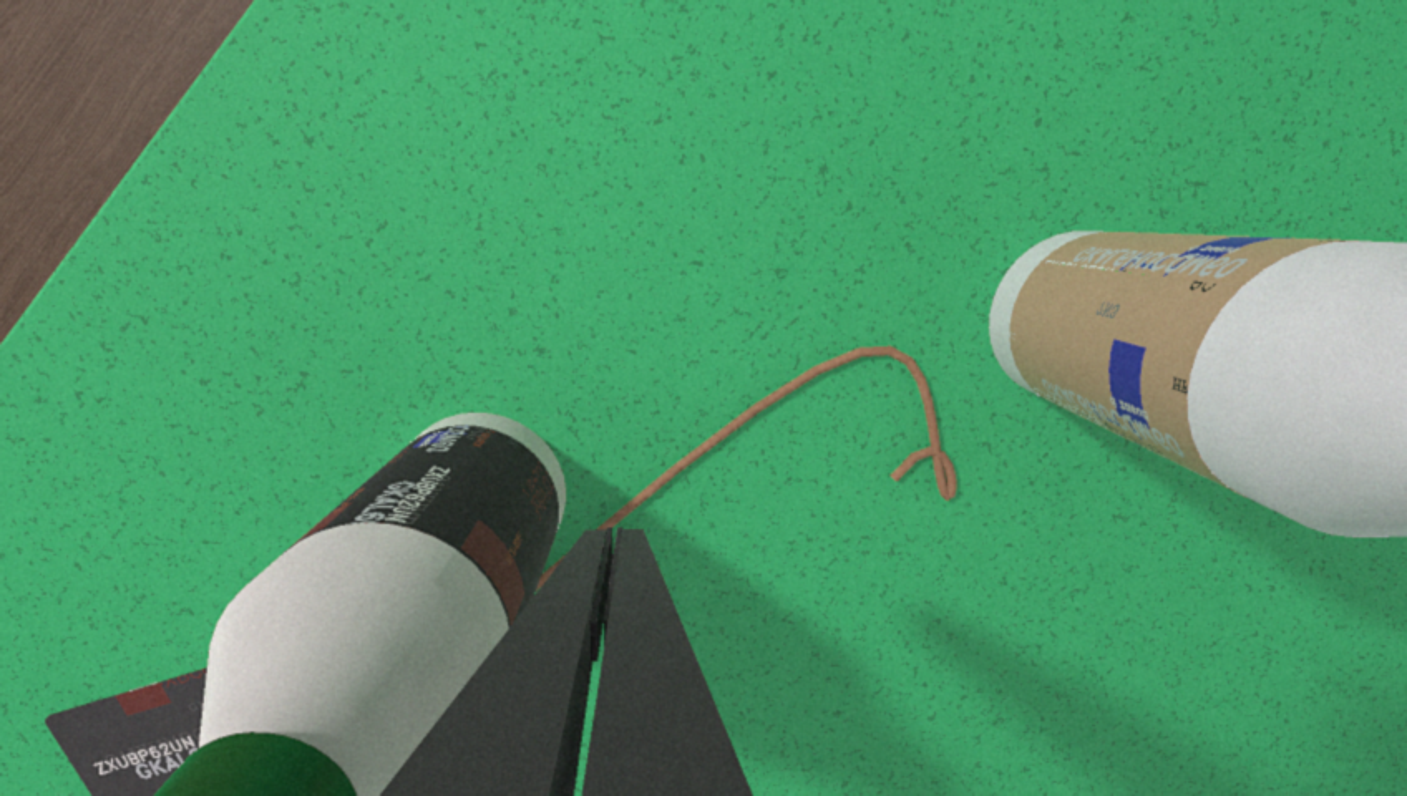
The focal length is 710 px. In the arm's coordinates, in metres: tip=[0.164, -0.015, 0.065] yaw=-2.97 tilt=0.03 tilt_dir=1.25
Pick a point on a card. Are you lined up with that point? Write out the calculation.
Card: pixel (133, 735)
Where the gripper would land: (635, 420)
Offset right in the image ≈ -0.189 m
Offset up in the image ≈ -0.122 m
Image right, in the arm's axes = (cos(yaw), sin(yaw)) = (cos(-2.97), sin(-2.97)) = (-0.985, -0.171)
Image up, in the arm's axes = (-sin(yaw), cos(yaw)) = (0.171, -0.985)
Move = offset right · image right + offset up · image up = -0.189 · (-0.985, -0.171) + (-0.122) · (0.171, -0.985) = (0.165, 0.152) m
Goal = tip + move = (0.164, -0.015) + (0.165, 0.152) = (0.329, 0.137) m
Length of the move = √(0.165² + 0.152²) = 0.224 m
Lined up (within 0.02 m)? 0.224 ≥ 0.02, so no
